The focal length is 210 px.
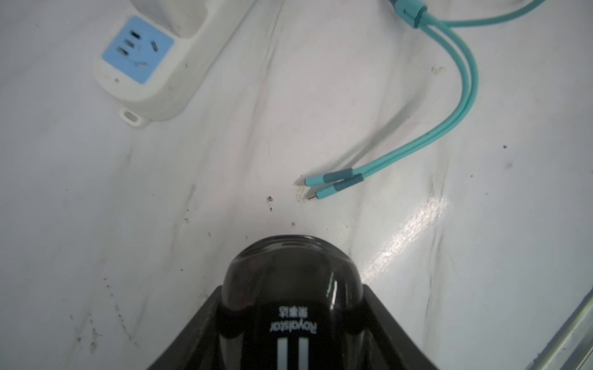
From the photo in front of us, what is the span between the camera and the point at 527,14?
16.9cm

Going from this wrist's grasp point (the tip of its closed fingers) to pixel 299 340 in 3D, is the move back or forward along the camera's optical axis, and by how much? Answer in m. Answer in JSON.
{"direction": "back", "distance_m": 0.032}

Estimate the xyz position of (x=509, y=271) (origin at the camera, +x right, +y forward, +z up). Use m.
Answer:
(0.150, 0.145, -0.060)

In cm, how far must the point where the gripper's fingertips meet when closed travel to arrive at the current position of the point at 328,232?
5.8

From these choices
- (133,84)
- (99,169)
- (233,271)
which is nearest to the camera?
(233,271)

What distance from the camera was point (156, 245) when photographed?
14.2cm

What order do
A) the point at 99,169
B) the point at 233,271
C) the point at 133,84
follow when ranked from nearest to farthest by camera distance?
the point at 233,271
the point at 133,84
the point at 99,169

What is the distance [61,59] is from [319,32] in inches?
7.78

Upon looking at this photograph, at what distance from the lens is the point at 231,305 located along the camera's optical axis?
7.4 cm

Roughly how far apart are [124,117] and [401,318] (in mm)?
232

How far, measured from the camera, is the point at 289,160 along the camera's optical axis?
0.15 metres

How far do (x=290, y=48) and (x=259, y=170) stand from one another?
93mm

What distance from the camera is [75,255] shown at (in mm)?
141

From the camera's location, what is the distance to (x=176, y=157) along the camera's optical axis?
0.15m

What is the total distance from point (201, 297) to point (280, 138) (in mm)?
115

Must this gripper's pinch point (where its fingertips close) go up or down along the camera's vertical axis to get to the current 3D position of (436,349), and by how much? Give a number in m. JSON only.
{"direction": "down", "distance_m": 0.055}

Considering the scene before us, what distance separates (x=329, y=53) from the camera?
16.1 cm

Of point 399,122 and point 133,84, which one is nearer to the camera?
point 133,84

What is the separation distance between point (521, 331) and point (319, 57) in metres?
0.23

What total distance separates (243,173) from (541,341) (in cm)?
22.9

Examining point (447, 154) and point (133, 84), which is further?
point (447, 154)

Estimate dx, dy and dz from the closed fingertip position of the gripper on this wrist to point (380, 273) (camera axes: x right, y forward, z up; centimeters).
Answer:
(5.9, 4.7, -1.0)

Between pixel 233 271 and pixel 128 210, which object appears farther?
pixel 128 210

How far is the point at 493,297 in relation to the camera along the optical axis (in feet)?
0.47

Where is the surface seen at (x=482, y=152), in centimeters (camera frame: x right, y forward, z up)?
(14.0, 15.4, 1.9)

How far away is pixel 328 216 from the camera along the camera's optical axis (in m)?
0.15

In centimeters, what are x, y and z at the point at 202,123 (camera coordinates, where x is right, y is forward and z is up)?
(-6.7, 15.2, 3.9)
